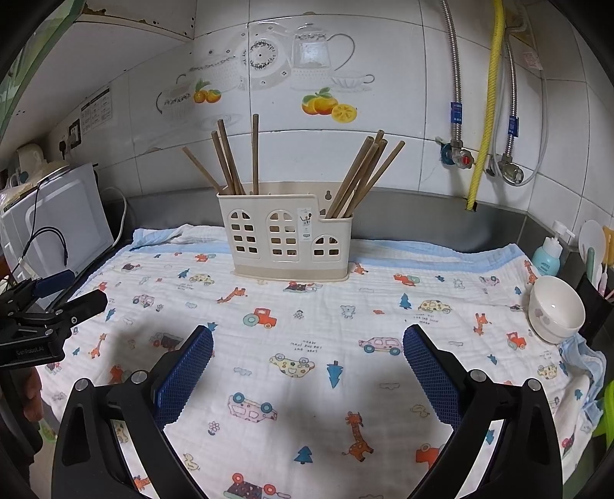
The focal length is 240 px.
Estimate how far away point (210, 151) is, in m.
0.424
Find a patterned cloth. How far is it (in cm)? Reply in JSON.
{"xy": [307, 400], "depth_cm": 20.9}
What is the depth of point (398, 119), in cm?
35.1
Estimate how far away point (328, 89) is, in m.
0.338
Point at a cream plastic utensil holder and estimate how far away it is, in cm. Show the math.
Pixel: (280, 236)
Edge pixels: (227, 233), (351, 230)
Span in pixels = √((351 − 227)² + (233 − 230)²) = 124 px
Actual span ≈ 18.6 cm
Distance = focal length × actual span ÷ span in pixels = 240 × 18.6 ÷ 124 = 36.0 cm
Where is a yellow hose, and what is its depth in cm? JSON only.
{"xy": [474, 191], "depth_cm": 37.9}
